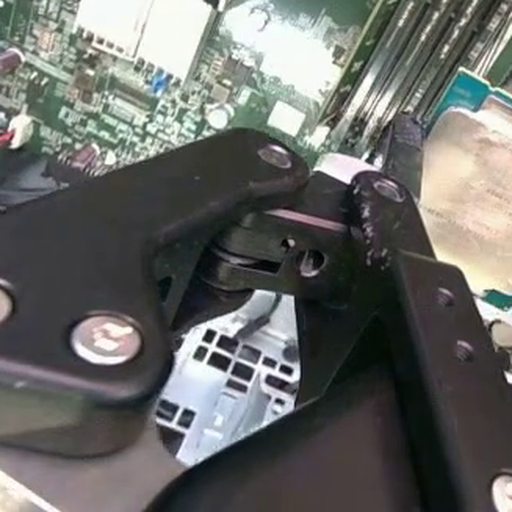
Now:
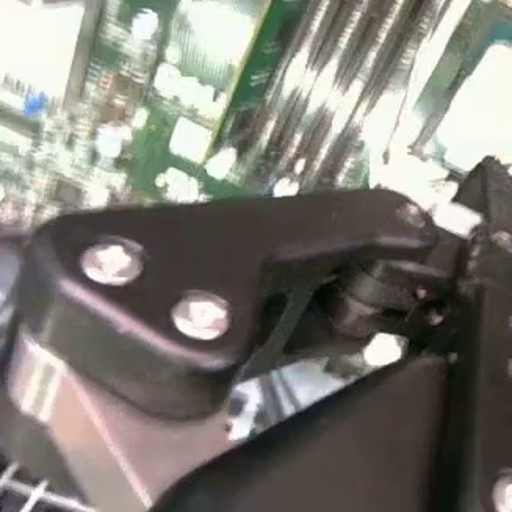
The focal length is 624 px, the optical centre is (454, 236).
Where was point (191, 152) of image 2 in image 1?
[287, 126]
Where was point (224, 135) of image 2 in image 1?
[326, 113]
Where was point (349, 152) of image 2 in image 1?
hidden
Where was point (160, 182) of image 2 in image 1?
hidden
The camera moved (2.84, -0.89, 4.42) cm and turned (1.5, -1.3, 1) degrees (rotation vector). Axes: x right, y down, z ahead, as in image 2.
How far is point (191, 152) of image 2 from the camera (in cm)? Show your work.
Match in image 1: (287, 126)
Lens distortion: small
With the camera's turn undone = (287, 126) rotated by (-1.5, 1.3, -1) degrees = (301, 146)
Shift in x = 301 - 191 = 110 px
Pixels from centre = 301 - 454 = -153 px
Depth = (focal length × move right - pixels from centre × move ahead) / shift = (624 × 2.84 - (-153) × 4.42) / 110 = (1772.16 - (-676.26)) / 110 = 2448.42 / 110 = 22.3 cm
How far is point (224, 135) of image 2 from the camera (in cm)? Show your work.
Match in image 1: (326, 113)
Lens distortion: small
With the camera's turn undone = (326, 113) rotated by (-1.5, 1.3, -1) degrees = (339, 132)
Shift in x = 339 - 224 = 115 px
Pixels from centre = 339 - 454 = -115 px
Depth = (focal length × move right - pixels from centre × move ahead) / shift = (624 × 2.84 - (-115) × 4.42) / 115 = (1772.16 - (-508.3)) / 115 = 2280.46 / 115 = 19.8 cm
